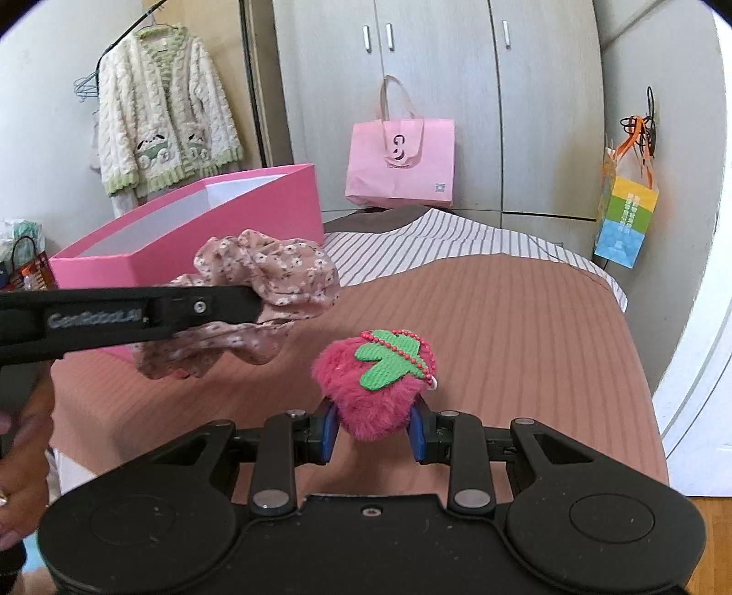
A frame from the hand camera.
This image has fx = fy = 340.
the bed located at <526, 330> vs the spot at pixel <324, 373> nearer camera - the spot at pixel <324, 373>
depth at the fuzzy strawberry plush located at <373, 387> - 4.9 in
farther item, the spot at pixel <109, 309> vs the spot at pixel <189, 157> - the spot at pixel <189, 157>
